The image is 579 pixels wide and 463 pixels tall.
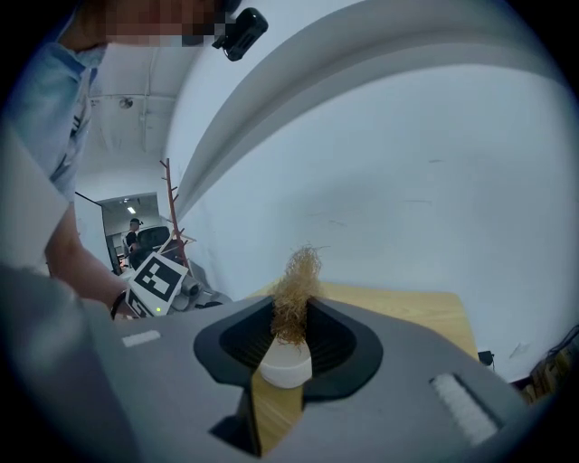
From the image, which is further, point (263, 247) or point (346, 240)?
point (263, 247)

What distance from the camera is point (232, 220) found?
2.529 feet

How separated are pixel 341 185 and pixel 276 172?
256mm

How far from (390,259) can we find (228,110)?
771mm

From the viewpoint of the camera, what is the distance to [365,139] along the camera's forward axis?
0.949ft

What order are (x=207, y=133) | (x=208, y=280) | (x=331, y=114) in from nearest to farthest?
(x=331, y=114) < (x=207, y=133) < (x=208, y=280)

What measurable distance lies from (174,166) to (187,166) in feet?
2.27

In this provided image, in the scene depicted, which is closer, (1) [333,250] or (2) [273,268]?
(1) [333,250]

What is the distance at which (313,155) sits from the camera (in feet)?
1.28

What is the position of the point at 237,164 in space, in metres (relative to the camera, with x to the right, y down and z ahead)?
(-0.271, -0.335, 0.637)

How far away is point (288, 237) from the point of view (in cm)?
52.1

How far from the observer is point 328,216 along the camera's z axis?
40.2 centimetres

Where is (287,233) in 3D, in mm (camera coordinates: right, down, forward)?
(-12, 18, 521)

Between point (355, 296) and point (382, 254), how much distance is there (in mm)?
135

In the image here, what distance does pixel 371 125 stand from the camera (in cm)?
26.8

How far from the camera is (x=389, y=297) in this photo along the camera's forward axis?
288 millimetres

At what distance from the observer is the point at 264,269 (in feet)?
2.18

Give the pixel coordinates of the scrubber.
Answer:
[296,288]
